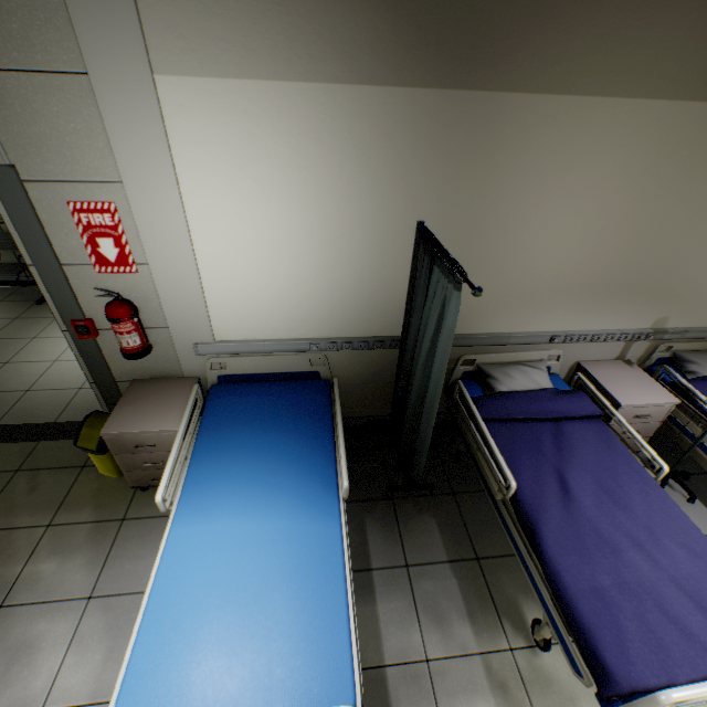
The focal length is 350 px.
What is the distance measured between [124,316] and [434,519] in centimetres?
261

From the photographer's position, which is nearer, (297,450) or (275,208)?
(275,208)

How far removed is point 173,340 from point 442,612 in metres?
2.58

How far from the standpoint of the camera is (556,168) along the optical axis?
2.23 metres

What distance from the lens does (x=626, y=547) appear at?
193 cm

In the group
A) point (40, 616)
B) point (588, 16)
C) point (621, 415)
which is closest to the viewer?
point (588, 16)

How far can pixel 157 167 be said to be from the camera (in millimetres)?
1980

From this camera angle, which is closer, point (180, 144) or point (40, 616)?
point (180, 144)

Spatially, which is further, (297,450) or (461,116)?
(297,450)

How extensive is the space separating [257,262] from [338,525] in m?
1.73

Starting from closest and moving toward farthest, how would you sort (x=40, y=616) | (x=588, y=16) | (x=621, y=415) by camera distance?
(x=588, y=16) → (x=40, y=616) → (x=621, y=415)

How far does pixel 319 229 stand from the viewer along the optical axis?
230 centimetres

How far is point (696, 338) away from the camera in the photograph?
3176 millimetres

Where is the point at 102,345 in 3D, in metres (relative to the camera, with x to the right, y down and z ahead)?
(-1.86, -0.06, 2.62)

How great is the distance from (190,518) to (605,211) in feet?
10.9

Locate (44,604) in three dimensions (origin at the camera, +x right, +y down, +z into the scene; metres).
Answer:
(-1.87, 1.52, 2.14)

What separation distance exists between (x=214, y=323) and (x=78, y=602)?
192 cm

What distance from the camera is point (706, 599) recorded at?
1.74 meters

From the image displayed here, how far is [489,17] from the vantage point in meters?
1.77

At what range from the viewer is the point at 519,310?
2.85 metres

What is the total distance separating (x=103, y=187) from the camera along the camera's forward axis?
6.64 ft

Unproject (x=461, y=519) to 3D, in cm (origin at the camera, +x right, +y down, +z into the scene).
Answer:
(82, 126, 268)

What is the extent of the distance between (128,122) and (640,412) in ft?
13.1
